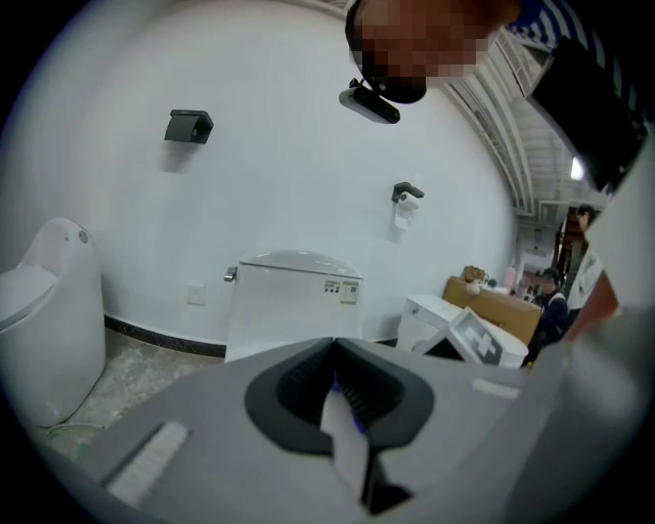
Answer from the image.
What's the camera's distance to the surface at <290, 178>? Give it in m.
0.615 metres
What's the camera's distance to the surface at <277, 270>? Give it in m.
0.388 metres
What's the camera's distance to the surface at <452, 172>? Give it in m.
0.998 metres
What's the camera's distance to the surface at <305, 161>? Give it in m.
0.620 metres
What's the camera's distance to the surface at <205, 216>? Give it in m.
0.522 metres
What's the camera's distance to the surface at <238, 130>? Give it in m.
0.486 metres
